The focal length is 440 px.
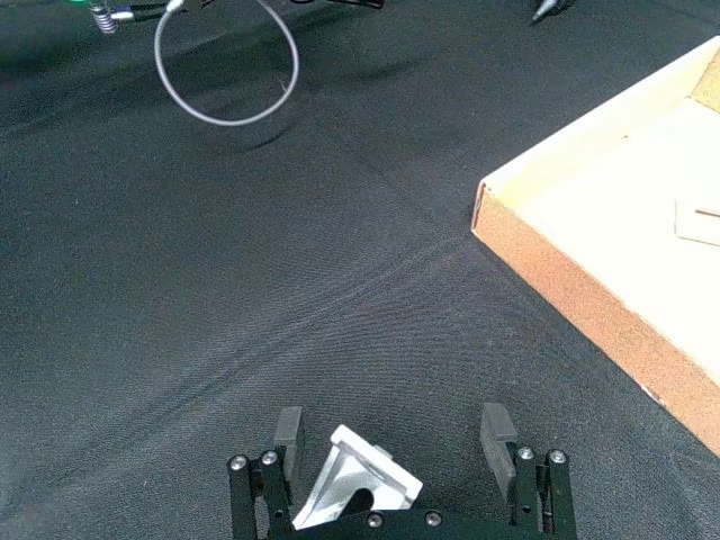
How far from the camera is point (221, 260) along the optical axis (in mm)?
250

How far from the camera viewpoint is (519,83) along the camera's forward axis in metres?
0.323

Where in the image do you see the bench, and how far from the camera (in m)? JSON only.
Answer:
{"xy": [170, 282], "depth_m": 0.244}

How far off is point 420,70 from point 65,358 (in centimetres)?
30.0

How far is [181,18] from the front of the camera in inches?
15.17

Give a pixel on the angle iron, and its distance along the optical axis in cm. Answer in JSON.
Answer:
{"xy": [354, 485], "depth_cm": 17.8}

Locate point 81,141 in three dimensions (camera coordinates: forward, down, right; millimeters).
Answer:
(309, -92, -196)

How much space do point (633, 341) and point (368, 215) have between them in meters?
0.148

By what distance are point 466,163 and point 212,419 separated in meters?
0.208

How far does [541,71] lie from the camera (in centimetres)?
33.0

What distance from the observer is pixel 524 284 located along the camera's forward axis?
231mm

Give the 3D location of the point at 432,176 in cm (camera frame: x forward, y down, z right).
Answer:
(27.7, -5.9, 4.6)

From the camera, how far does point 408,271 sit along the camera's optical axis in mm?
240

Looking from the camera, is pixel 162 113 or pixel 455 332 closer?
pixel 455 332

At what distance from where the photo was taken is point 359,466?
0.583 feet

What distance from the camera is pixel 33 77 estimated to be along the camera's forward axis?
1.156 ft

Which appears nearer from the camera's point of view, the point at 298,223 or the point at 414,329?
the point at 414,329

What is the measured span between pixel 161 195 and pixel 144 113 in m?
0.087

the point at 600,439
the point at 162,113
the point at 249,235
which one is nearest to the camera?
the point at 600,439
